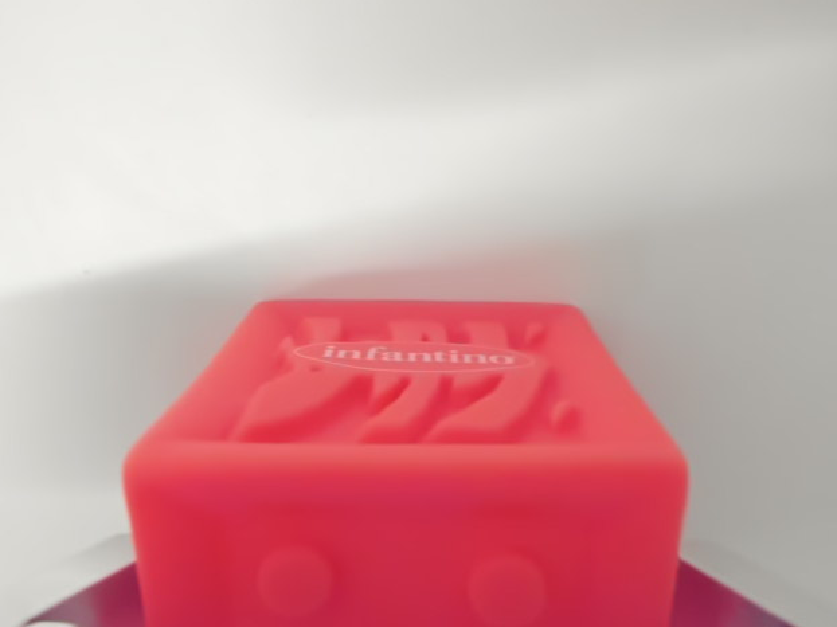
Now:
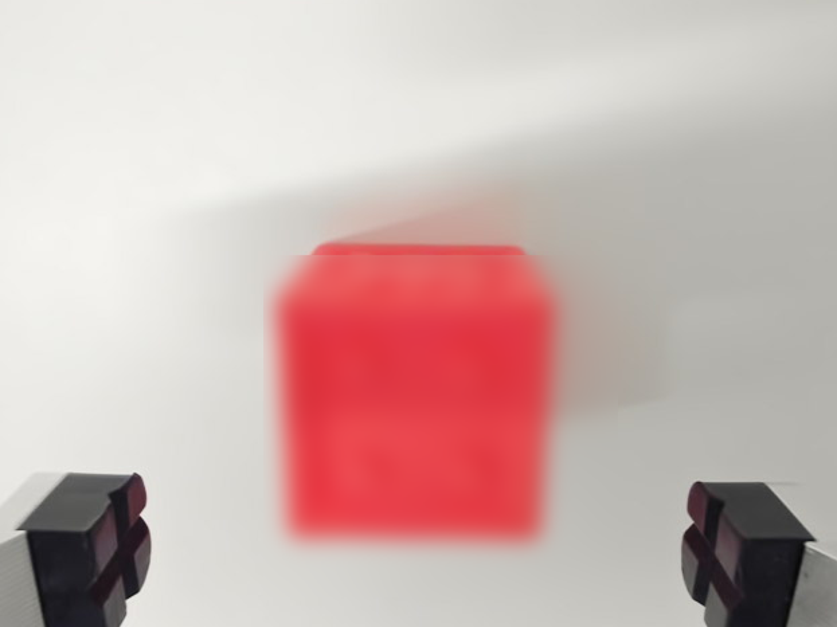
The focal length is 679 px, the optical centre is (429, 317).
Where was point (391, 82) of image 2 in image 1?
[368, 44]
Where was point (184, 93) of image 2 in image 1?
[28, 64]
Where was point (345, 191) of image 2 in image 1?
[297, 222]
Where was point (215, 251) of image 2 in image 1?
[92, 316]
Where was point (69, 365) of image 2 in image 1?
out of view
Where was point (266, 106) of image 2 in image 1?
[163, 85]
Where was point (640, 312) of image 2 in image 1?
[759, 406]
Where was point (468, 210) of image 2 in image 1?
[492, 251]
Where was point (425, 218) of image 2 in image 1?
[424, 263]
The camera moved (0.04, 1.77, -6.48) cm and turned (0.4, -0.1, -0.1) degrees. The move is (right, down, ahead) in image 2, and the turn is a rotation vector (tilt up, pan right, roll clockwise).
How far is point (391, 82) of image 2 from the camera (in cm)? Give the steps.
Match in image 1: (368, 44)
Lens distortion: small
Without the rotation = (368, 44) rotated by (-0.4, 0.1, 0.1) degrees = (370, 49)
Disparity in y = 49 - 82 = -33 px
Pixels from centre = 49 - 317 = -268 px
Depth = (focal length * move down - pixels from centre * move ahead) / disparity = (679 * 1.77 - (-268) * (-6.48)) / (-33) = (1201.83 - 1736.64) / (-33) = -534.81 / (-33) = 16.2 cm
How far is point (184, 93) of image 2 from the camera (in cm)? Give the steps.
Match in image 1: (28, 64)
Lens distortion: small
Without the rotation = (28, 64) rotated by (-0.4, 0.1, 0.1) degrees = (31, 69)
Disparity in x = 31 - 184 = -153 px
Pixels from centre = 31 - 429 = -398 px
Depth = (focal length * move right - pixels from centre * move ahead) / disparity = (679 * 0.04 - (-398) * (-6.48)) / (-153) = (27.16 - 2579.04) / (-153) = -2551.88 / (-153) = 16.7 cm
